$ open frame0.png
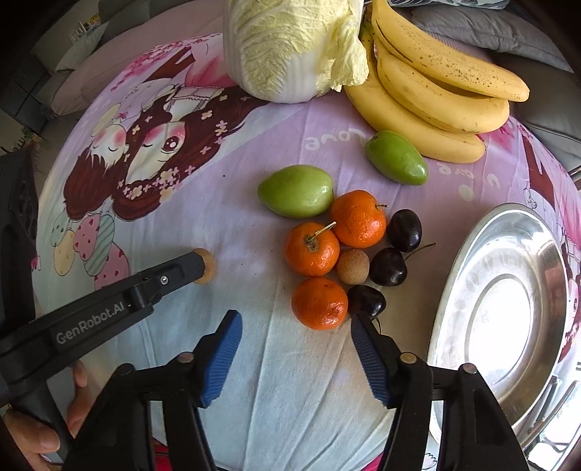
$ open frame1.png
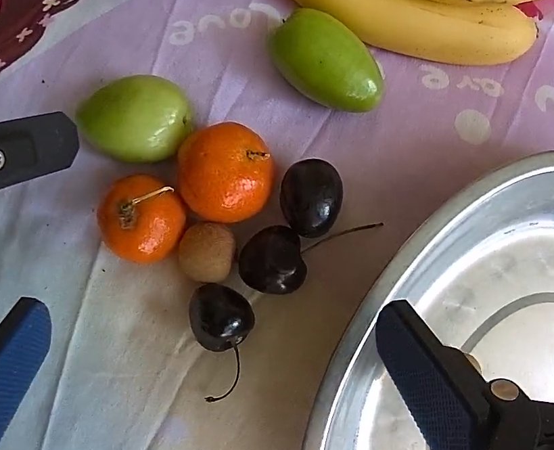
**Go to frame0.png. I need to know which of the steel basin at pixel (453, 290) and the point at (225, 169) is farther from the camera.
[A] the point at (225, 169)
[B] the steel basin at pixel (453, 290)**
[A]

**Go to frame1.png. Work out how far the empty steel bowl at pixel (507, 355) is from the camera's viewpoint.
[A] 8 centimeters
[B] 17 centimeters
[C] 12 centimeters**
[B]

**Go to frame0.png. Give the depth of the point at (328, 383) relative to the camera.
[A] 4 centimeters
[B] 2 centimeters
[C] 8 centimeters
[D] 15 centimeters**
[D]

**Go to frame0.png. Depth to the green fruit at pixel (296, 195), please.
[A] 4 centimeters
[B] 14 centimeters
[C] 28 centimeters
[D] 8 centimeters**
[B]

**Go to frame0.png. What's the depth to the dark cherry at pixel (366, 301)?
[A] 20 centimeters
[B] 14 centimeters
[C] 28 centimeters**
[B]

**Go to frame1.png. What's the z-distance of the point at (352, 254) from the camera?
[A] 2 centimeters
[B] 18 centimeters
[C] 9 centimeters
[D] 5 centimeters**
[B]

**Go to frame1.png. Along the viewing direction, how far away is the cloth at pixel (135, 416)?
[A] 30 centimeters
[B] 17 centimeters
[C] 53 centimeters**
[B]

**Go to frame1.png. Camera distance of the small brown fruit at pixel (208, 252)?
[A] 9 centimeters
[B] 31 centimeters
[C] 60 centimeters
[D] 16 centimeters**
[D]

